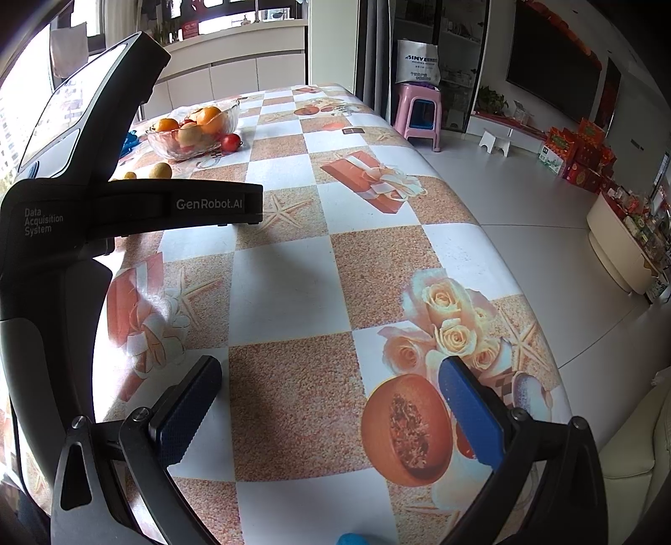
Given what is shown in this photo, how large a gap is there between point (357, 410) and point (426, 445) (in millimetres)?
34

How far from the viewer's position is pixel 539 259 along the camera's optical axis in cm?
93.9

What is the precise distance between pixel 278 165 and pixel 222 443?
227 mm

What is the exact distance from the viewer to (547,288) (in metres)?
0.838

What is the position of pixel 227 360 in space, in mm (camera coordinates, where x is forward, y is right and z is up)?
(113, -49, -36)

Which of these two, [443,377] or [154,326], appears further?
[154,326]

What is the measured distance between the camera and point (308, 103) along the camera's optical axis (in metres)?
0.366

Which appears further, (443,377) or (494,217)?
(494,217)

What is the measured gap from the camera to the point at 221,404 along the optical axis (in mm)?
101

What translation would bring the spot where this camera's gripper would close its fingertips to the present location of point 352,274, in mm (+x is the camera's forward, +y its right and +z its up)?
(12, 12, 43)

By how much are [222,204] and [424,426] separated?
0.423 feet

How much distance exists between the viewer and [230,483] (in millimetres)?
78

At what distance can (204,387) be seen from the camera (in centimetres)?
9.0

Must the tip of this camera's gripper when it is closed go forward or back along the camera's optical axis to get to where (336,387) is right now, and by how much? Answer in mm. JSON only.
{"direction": "back", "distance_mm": 23}

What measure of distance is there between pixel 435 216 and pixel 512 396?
0.423ft

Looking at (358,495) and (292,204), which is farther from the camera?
(292,204)

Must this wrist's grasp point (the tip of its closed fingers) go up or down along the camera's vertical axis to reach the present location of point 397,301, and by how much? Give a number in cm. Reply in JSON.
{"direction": "up", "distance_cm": 2.9}

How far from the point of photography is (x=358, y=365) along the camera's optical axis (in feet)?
0.364

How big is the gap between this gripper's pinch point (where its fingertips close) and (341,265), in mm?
51

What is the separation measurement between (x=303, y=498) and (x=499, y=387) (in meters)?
0.102

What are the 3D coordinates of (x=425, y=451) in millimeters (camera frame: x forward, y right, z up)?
(86, 40, -69)

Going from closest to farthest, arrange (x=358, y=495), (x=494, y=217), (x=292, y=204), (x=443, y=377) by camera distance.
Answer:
(x=358, y=495) < (x=443, y=377) < (x=292, y=204) < (x=494, y=217)

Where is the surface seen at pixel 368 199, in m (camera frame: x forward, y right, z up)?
(0.182, 0.029, 0.064)

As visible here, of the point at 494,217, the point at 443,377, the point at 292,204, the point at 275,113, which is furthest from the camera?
the point at 494,217

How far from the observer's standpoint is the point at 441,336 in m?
0.117

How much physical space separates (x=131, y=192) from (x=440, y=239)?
0.168 m

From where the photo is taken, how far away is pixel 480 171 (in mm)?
1410
